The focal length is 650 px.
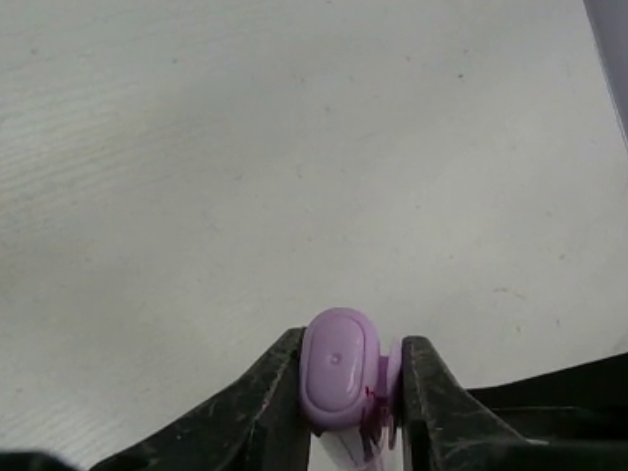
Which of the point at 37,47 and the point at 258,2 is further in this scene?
the point at 258,2

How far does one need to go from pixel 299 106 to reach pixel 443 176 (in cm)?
12.3

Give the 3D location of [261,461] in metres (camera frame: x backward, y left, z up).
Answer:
(-0.087, 0.007, -0.031)

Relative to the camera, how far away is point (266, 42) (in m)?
0.387

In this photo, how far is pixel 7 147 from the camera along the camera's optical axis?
1.004 feet

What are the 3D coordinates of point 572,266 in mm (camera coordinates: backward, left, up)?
(-536, -222, -27)

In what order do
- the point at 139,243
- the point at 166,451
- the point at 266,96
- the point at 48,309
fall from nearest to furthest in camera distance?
the point at 166,451
the point at 48,309
the point at 139,243
the point at 266,96

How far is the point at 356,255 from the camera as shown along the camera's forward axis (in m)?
0.408

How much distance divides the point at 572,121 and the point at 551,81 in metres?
0.042

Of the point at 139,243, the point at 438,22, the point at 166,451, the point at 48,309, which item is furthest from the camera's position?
the point at 438,22

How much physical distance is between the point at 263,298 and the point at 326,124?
11.5 centimetres

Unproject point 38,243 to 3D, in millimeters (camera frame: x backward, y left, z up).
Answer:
(-308, 124, -4)

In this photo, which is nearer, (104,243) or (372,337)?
(372,337)

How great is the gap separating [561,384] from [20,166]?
0.251m

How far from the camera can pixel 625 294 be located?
0.578 m

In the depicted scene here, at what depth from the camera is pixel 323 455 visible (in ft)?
1.256

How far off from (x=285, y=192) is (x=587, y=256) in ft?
1.008

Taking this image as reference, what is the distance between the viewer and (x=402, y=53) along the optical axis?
0.445 metres

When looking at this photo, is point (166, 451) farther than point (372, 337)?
No

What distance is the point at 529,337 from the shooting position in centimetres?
49.6

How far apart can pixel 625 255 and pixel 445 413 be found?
56.4 centimetres

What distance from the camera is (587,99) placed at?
570mm

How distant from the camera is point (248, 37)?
381mm
